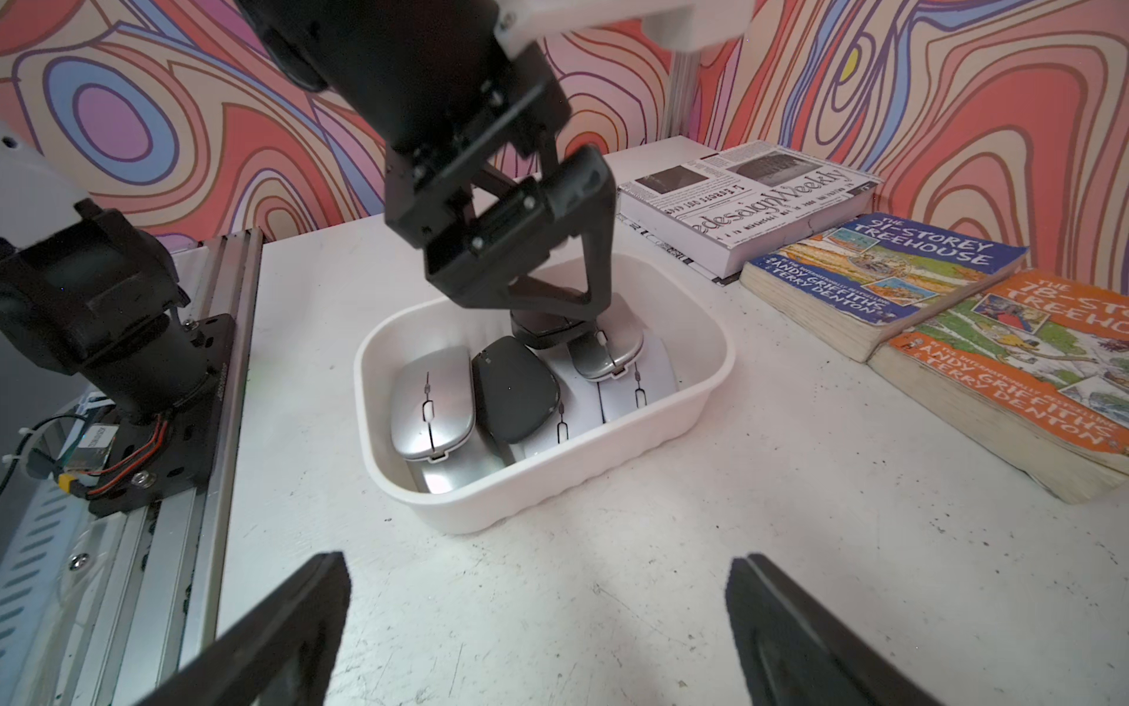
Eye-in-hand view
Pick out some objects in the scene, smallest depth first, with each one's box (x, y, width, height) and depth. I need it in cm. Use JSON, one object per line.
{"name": "white computer mouse", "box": [511, 345, 92, 115], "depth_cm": 28.1}
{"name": "black computer mouse", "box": [472, 336, 88, 108], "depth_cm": 28.1}
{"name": "silver computer mouse", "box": [390, 346, 85, 115], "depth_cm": 28.8}
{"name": "silver computer mouse", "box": [567, 293, 76, 88], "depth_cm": 28.9}
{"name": "white computer mouse", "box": [597, 329, 80, 93], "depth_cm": 29.7}
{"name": "white plastic bin", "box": [354, 253, 381, 281], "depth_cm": 30.0}
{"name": "blue paperback book", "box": [742, 213, 285, 132], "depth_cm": 36.3}
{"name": "thick white book", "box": [619, 141, 263, 137], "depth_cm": 44.0}

